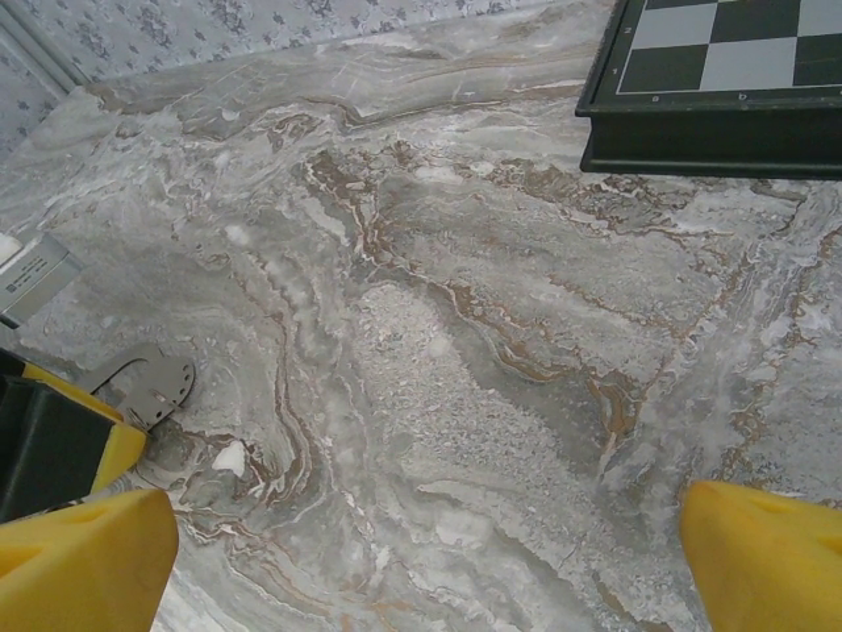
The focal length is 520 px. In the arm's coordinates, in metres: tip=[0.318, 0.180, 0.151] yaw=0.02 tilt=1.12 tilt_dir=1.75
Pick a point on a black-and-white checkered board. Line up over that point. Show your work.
Black-and-white checkered board: pixel (737, 54)
Spot straight below the gripper: (539, 612)
Offset right in the image: about 0.149 m
Offset up in the image: about 0.241 m
Image right, in the arm's axes = (cos(yaw), sin(yaw)) = (cos(0.02), sin(0.02)) = (1.000, 0.020)
Image up, in the arm's axes = (-sin(yaw), cos(yaw)) = (-0.020, 1.000)
Move = offset right * image right + offset up * image up = 0.149 * (1.000, 0.020) + 0.241 * (-0.020, 1.000) = (0.144, 0.244) m
Goal = tip + move = (0.318, 0.180) + (0.144, 0.244) = (0.462, 0.424) m
Distance to move = sqrt(0.144^2 + 0.244^2) = 0.283 m
Lined up to begin with (within 0.02 m)? 0.283 >= 0.02, so no
